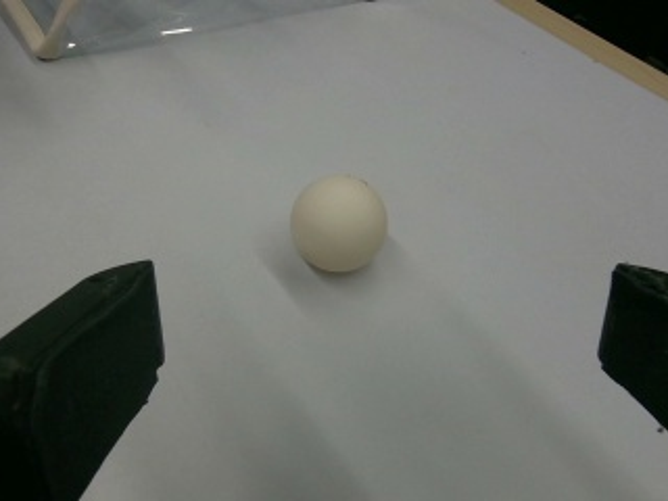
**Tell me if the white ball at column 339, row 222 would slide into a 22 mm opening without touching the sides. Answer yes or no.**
No

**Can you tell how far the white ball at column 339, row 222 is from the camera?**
17.0 cm

